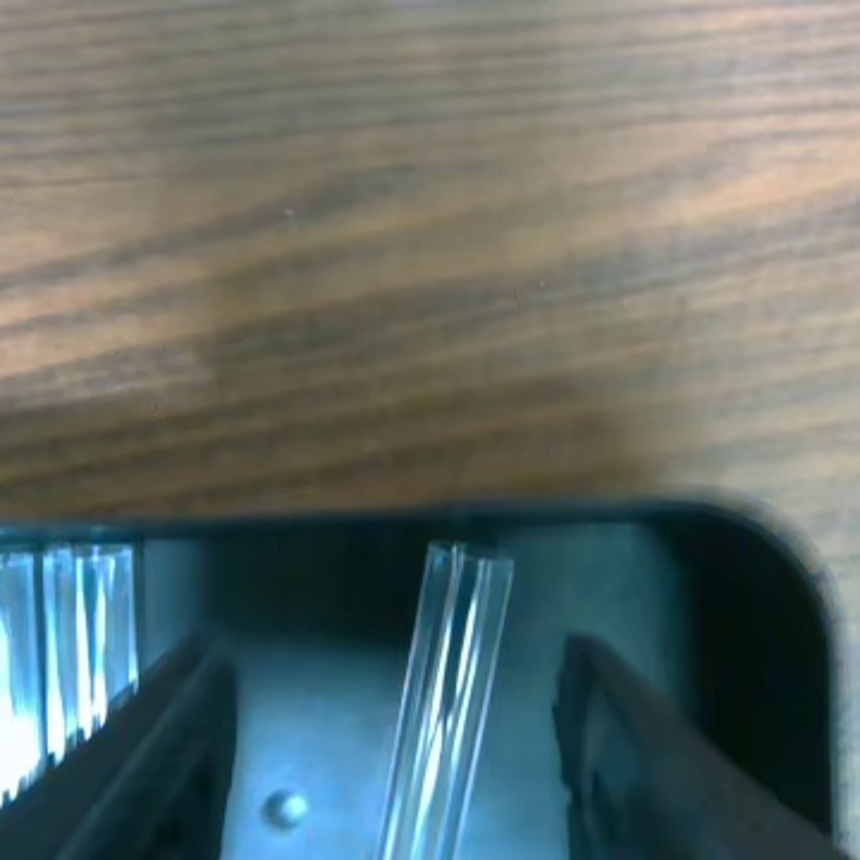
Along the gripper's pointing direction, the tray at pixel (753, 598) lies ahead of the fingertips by 1.4 inches.
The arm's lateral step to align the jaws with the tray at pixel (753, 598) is 2.4 inches right.
